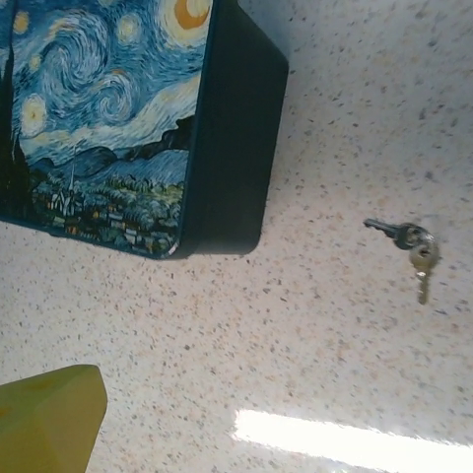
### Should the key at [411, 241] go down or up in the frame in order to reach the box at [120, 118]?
up

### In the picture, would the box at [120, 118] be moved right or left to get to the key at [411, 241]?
right

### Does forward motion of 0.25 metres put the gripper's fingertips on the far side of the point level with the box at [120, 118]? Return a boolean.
true

